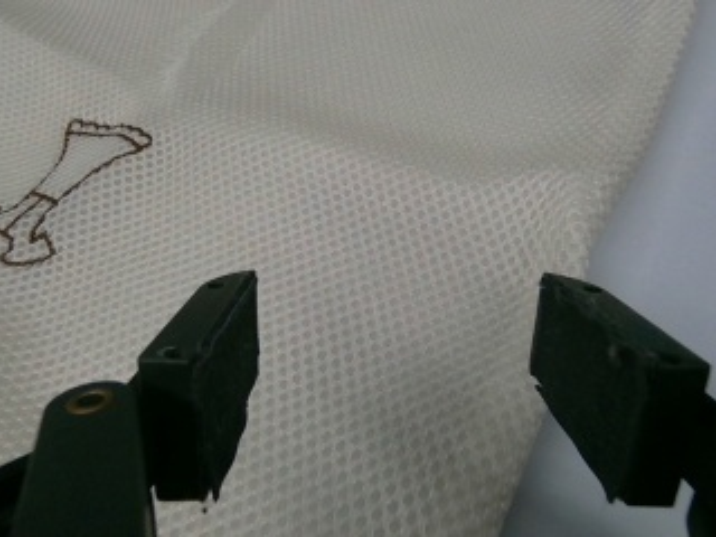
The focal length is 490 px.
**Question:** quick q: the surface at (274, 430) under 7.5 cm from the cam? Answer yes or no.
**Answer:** No

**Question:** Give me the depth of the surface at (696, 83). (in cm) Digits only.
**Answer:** 19.1

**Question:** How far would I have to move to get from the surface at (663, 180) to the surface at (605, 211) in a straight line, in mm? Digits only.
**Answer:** 28

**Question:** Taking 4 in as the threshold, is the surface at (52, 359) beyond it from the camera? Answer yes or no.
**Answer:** Yes

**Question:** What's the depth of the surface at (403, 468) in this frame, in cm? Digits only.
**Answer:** 13.1

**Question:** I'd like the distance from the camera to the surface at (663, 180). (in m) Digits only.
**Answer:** 0.170

